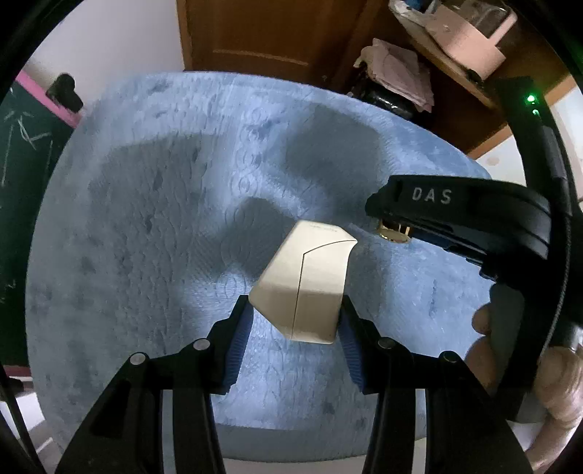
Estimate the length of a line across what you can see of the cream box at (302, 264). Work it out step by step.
Physical span ~ 5.6 cm
Edges: (287, 338), (312, 221)
Apparent span = sqrt((312 - 287)**2 + (338 - 221)**2) = 120 px
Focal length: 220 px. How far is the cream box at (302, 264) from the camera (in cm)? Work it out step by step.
Depth = focal length * physical span / apparent span = 220 * 5.6 / 120 = 10.3 cm
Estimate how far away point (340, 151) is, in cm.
21.0
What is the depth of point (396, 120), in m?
0.240
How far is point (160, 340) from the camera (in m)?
0.146
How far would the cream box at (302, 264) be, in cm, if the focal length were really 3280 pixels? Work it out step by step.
Depth = focal length * physical span / apparent span = 3280 * 5.6 / 120 = 153.1 cm
